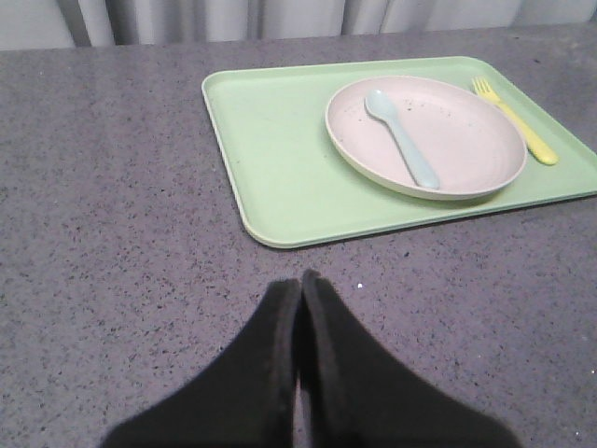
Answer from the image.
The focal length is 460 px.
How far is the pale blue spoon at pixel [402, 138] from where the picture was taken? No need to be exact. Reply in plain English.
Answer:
I'd say 18 inches.
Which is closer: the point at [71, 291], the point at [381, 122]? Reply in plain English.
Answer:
The point at [71, 291] is closer to the camera.
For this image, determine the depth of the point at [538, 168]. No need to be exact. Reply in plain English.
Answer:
Close to 18 inches.
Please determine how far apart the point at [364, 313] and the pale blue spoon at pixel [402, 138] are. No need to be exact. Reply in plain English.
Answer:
Roughly 8 inches.
